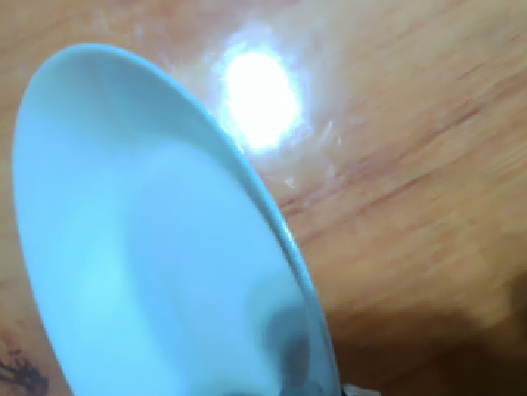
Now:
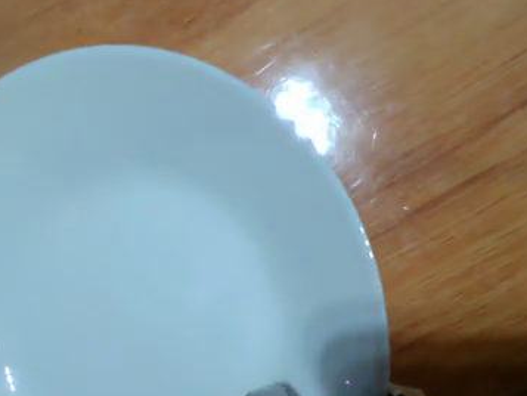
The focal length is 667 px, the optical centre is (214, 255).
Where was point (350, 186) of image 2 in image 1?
[318, 184]
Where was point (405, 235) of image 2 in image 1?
[360, 224]
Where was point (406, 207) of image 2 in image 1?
[362, 202]
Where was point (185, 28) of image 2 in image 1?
[185, 44]
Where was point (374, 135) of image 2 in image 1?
[338, 141]
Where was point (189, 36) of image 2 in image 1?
[189, 51]
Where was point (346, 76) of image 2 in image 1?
[318, 92]
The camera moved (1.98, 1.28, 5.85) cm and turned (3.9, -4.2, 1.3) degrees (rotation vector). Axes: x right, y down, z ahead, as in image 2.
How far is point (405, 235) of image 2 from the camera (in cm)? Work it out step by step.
Same point in image 1: (360, 224)
Lens distortion: small
Corrected for the turn = (360, 224) rotated by (-3.9, 4.2, -1.3) degrees = (412, 265)
Shift in y = 265 - 235 = 30 px
Pixels from centre = 265 - 255 = 10 px
Depth = (focal length * move down - pixels from centre * move ahead) / shift = (667 * 1.28 - 10 * 5.85) / 30 = (853.76 - 58.5) / 30 = 795.26 / 30 = 26.5 cm
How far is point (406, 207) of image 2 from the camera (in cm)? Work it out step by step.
Same point in image 1: (362, 202)
Lens distortion: small
Corrected for the turn = (362, 202) rotated by (-3.9, 4.2, -1.3) degrees = (413, 243)
Shift in y = 243 - 207 = 36 px
Pixels from centre = 243 - 255 = -12 px
Depth = (focal length * move down - pixels from centre * move ahead) / shift = (667 * 1.28 - (-12) * 5.85) / 36 = (853.76 - (-70.2)) / 36 = 923.96 / 36 = 25.7 cm
